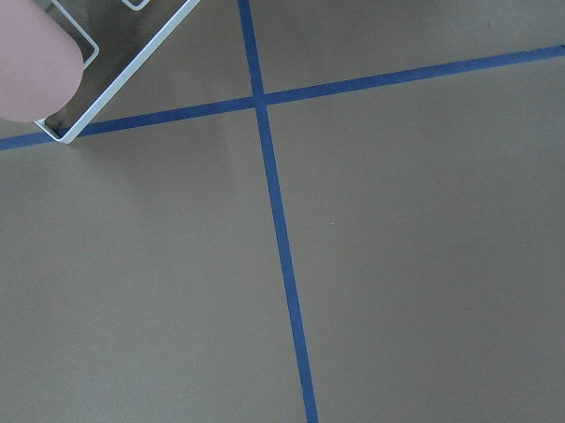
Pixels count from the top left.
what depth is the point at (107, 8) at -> Its depth is about 375 mm.
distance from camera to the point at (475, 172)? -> About 372 mm.
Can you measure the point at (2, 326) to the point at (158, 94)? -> Looks like 243 mm.
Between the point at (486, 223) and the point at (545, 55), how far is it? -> Around 153 mm, point to point.
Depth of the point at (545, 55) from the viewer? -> Somewhere near 370 mm.
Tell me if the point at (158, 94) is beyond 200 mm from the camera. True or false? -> True
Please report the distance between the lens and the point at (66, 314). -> About 378 mm from the camera.
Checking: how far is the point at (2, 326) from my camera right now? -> I'd estimate 379 mm.
